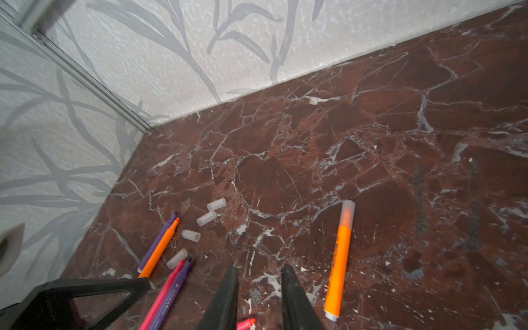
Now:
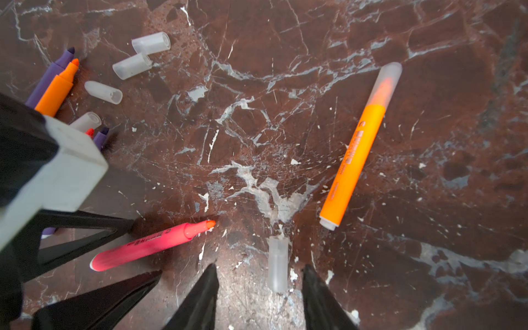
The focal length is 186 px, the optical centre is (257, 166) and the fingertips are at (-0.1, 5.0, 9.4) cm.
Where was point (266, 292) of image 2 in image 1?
out of view
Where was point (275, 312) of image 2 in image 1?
out of view
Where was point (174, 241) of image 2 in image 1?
out of view
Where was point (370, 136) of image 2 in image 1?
[344, 246]
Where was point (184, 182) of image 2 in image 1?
[235, 291]
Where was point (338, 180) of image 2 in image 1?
[330, 280]
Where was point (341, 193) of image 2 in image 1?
[334, 290]
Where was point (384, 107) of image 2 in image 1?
[349, 226]
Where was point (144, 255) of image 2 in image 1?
out of view
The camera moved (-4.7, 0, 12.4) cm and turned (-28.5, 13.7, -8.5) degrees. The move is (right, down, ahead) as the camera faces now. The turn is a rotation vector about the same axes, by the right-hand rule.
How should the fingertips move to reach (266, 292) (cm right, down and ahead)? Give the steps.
Match in image 1: out of view, so can't triangulate
Depth by eye ≈ 15.4 cm
Right of the camera ≈ 0.8 cm
Down from the camera ≈ 9.8 cm
Offset = (right, down, depth) - fingertips = (0.8, 9.8, 15.4) - (-0.1, 5.0, 9.4) = (0.9, 4.8, 6.0) cm
Between the fingers? no
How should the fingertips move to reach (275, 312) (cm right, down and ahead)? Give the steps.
Match in image 1: out of view, so can't triangulate
Depth by eye ≈ 15.0 cm
Right of the camera ≈ 1.5 cm
Down from the camera ≈ 11.1 cm
Offset = (right, down, depth) - fingertips = (1.5, 11.1, 15.0) - (-0.1, 5.0, 9.4) = (1.6, 6.1, 5.6) cm
Between the fingers? no
